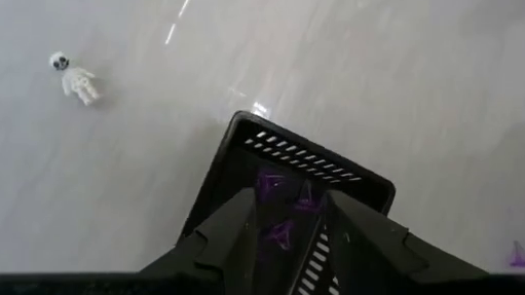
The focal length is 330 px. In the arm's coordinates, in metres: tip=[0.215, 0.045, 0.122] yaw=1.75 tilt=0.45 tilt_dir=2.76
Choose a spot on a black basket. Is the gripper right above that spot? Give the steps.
Black basket: pixel (269, 159)
Where the gripper would land: (232, 179)
Gap right in the image ≈ 0.027 m
Gap up in the image ≈ 0.013 m
Image right, in the arm's axes = (cos(yaw), sin(yaw)) = (cos(1.75), sin(1.75)) = (-0.178, 0.984)
Image up, in the arm's axes = (-sin(yaw), cos(yaw)) = (-0.984, -0.178)
Move = gap right × image right + gap up × image up = 0.027 × (-0.178, 0.984) + 0.013 × (-0.984, -0.178) = (-0.018, 0.024) m
Goal = tip + move = (0.215, 0.045) + (-0.018, 0.024) = (0.197, 0.069) m
Distance to move = √((-0.018)² + 0.024²) = 0.030 m
Lined up (within 0.02 m)? 0.030 ≥ 0.02, so no
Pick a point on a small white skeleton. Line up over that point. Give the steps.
Small white skeleton: pixel (77, 84)
Where the gripper would land: (232, 179)
Gap right in the image ≈ -0.095 m
Gap up in the image ≈ 0.059 m
Image right, in the arm's axes = (cos(yaw), sin(yaw)) = (cos(1.75), sin(1.75)) = (-0.178, 0.984)
Image up, in the arm's axes = (-sin(yaw), cos(yaw)) = (-0.984, -0.178)
Move = gap right × image right + gap up × image up = -0.095 × (-0.178, 0.984) + 0.059 × (-0.984, -0.178) = (-0.041, -0.104) m
Goal = tip + move = (0.215, 0.045) + (-0.041, -0.104) = (0.174, -0.059) m
Distance to move = √((-0.041)² + (-0.104)²) = 0.112 m
Lined up before moving (within 0.02 m)? 0.112 ≥ 0.02, so no
